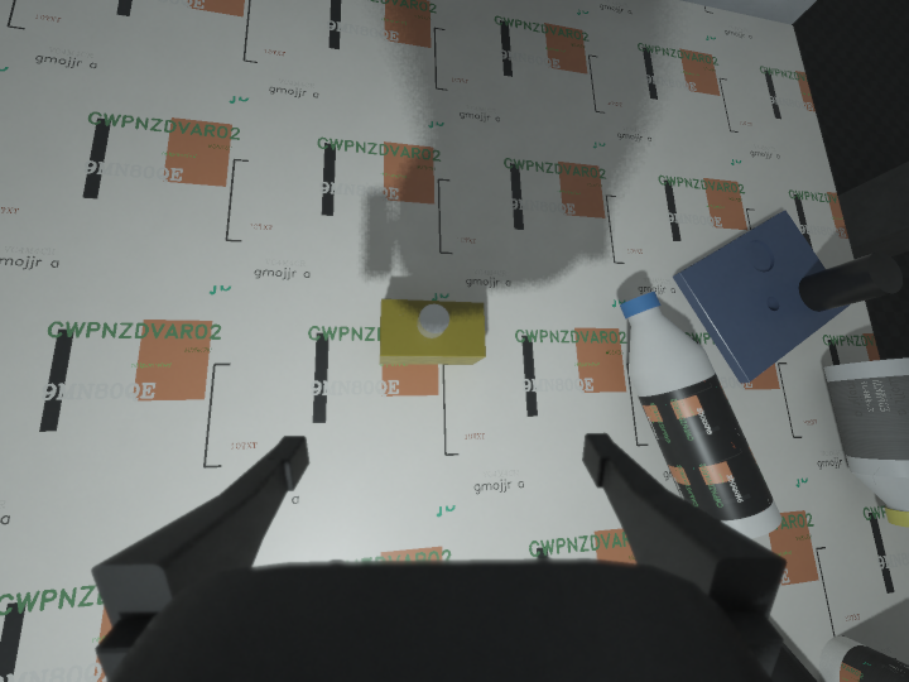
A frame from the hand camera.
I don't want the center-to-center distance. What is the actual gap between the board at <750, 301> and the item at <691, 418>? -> 59 millimetres.
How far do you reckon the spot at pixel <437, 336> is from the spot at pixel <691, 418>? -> 205 millimetres.
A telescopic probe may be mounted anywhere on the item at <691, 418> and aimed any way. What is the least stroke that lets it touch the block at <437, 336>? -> 128 millimetres.
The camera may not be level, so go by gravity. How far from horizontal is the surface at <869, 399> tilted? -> 69 deg.
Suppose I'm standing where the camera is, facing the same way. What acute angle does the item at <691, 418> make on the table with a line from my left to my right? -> 69 deg.
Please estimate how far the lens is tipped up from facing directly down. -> 17 deg.
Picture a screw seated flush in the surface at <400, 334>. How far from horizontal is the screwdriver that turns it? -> 90 deg.
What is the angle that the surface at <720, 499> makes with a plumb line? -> 43 deg.
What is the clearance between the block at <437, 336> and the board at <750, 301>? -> 216 millimetres.
